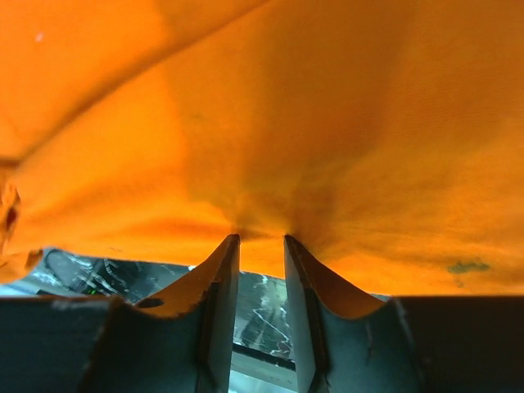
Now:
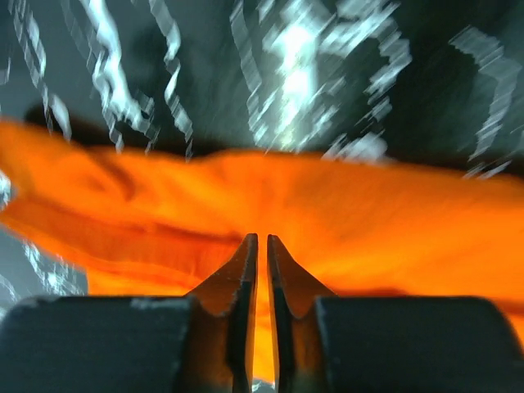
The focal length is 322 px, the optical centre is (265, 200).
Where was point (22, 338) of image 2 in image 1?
on the gripper
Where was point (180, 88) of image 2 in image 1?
out of view
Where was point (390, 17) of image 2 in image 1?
out of view
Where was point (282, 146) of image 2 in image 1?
out of view
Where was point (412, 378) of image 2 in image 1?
on the gripper
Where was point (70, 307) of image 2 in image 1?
on the gripper
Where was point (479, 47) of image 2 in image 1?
out of view
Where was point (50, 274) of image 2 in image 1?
out of view
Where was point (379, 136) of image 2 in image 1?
out of view
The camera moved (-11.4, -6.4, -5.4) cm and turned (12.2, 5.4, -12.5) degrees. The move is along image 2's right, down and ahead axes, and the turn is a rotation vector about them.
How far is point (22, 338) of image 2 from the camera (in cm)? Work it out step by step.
In image 1: it moves with the camera, so can't triangulate
Depth ~ 3.1 cm
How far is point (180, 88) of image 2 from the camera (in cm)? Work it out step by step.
In image 1: out of view, so can't triangulate
Depth ~ 15.3 cm
